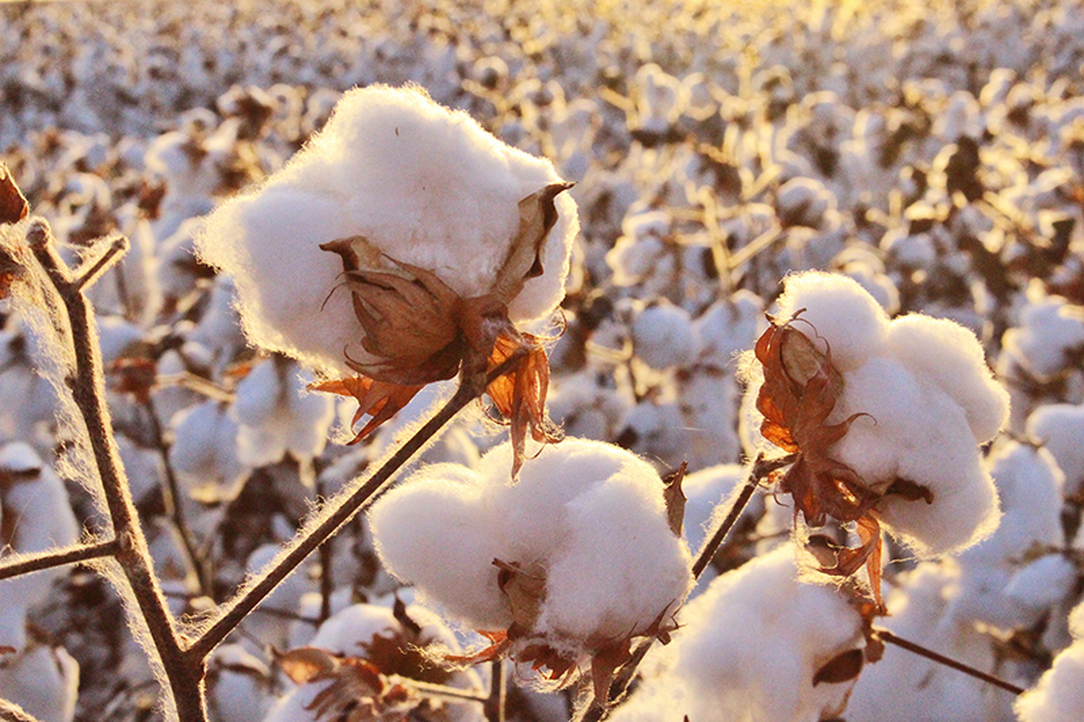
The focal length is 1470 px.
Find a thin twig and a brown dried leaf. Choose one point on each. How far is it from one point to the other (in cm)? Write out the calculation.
Thin twig: pixel (339, 515), depth ≈ 34.4 cm
Brown dried leaf: pixel (522, 392), depth ≈ 34.4 cm
Gap in the image plane ≈ 5.2 cm
Depth gap = 34.4 − 34.4 = 0.0 cm
Straight-line distance = √(gap in the image plane² + depth gap²) = √(5.2² + 0.0²) = 5.2 cm
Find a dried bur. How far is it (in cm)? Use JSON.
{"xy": [810, 447], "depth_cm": 36.8}
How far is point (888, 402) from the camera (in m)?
0.366
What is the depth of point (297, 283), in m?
0.334
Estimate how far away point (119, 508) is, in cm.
34.7
